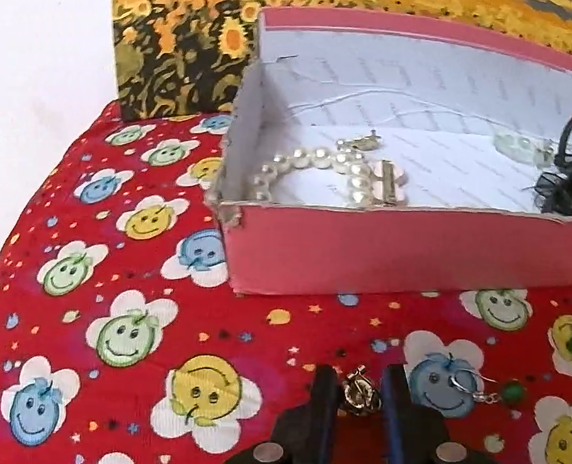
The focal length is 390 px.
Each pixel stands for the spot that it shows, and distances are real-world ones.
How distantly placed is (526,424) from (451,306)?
6.1cm

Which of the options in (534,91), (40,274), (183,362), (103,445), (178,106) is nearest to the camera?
(103,445)

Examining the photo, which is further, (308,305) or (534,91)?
(534,91)

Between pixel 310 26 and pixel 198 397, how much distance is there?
224mm

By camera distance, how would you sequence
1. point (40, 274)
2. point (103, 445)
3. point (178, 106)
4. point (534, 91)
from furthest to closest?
point (178, 106) > point (534, 91) > point (40, 274) > point (103, 445)

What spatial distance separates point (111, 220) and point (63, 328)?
0.242ft

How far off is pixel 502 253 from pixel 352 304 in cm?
6.6

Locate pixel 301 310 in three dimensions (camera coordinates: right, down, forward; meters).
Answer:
(0.006, 0.032, 0.157)

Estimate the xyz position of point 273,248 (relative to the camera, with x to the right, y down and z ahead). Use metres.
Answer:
(-0.005, 0.006, 0.143)

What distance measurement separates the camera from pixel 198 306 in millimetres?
160

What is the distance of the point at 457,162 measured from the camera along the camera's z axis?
0.799ft

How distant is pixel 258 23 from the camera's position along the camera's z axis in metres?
0.231

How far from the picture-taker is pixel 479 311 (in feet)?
0.498

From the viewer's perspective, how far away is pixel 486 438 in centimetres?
10.9

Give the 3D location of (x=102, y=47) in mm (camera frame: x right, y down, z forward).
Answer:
(-188, -184, 326)

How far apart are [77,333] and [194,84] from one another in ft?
0.735

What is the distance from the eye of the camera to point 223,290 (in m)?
0.166

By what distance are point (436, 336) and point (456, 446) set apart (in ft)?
0.257

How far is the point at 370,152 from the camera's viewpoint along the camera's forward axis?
0.250 m

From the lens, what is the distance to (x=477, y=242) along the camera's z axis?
0.450ft

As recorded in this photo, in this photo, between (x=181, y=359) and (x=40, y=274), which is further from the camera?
(x=40, y=274)

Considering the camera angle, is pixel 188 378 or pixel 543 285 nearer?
pixel 188 378

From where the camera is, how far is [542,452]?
0.100 meters
